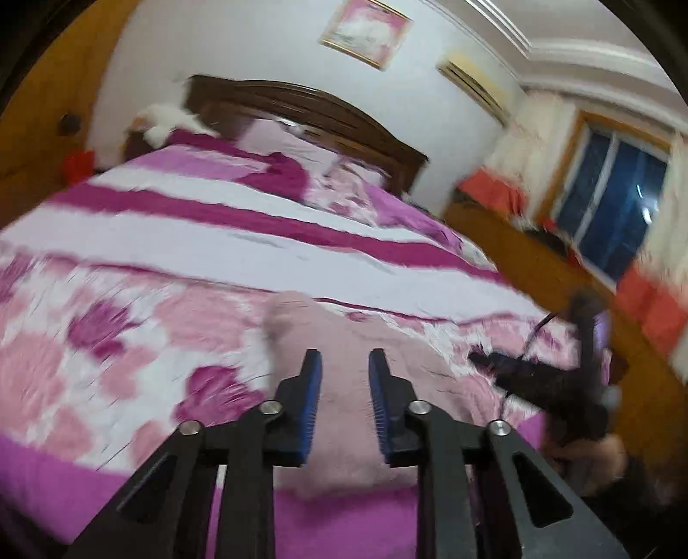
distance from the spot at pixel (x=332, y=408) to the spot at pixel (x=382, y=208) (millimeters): 893
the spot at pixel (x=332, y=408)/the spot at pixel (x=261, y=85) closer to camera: spot at pixel (x=332, y=408)
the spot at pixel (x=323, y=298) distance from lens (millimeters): 414
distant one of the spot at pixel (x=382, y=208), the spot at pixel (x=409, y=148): spot at pixel (x=409, y=148)
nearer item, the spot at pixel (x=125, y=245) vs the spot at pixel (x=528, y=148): spot at pixel (x=125, y=245)
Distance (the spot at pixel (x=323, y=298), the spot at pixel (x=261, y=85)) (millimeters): 1881
